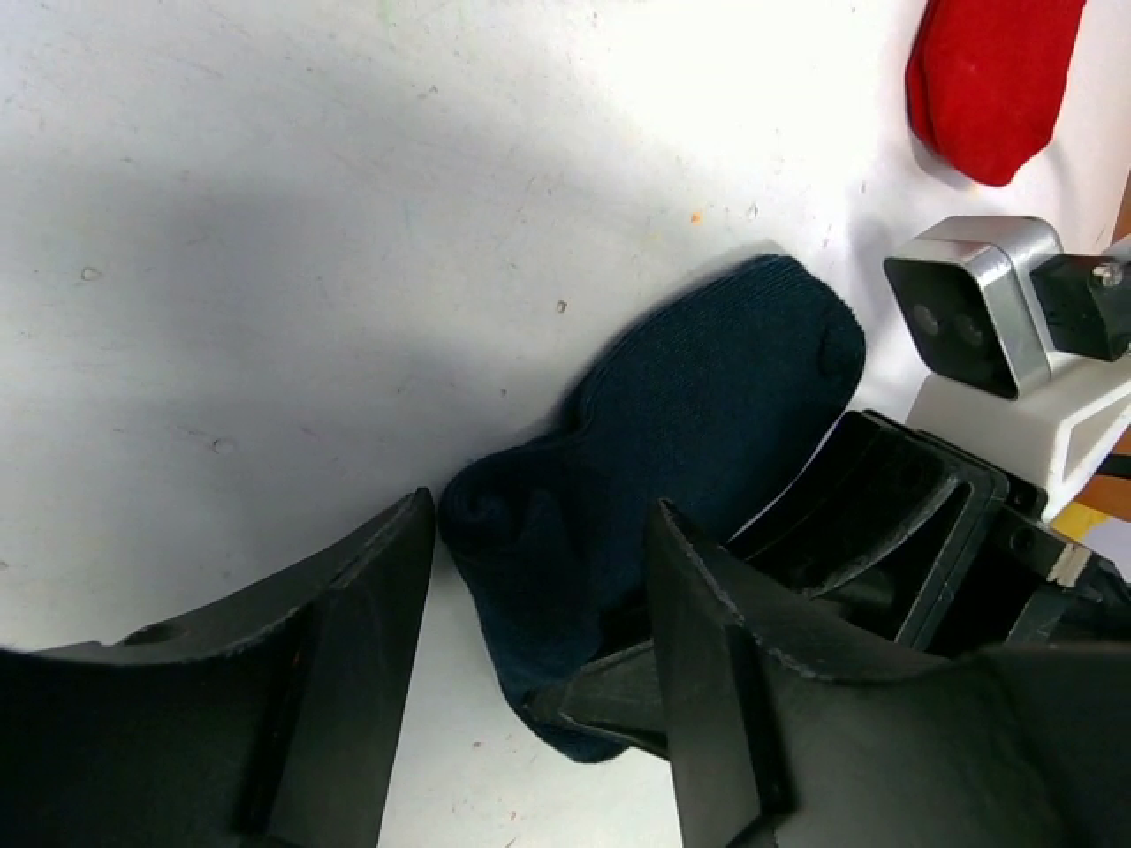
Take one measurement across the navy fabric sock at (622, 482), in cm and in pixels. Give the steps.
Actual size ≈ 13.1 cm
Opposite edges: (499, 672), (770, 256)
Size in the image = √((770 - 499)² + (672 - 256)²) = 496 px
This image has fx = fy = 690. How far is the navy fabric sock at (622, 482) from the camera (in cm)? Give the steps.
Distance = focal length · actual size / size in the image = 690 · 13.1 / 496 = 18.2 cm
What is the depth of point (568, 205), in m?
0.15
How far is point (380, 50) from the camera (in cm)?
11.3
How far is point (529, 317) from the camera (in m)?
0.15
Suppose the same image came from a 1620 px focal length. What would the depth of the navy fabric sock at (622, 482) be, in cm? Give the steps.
Distance = focal length · actual size / size in the image = 1620 · 13.1 / 496 = 42.8 cm
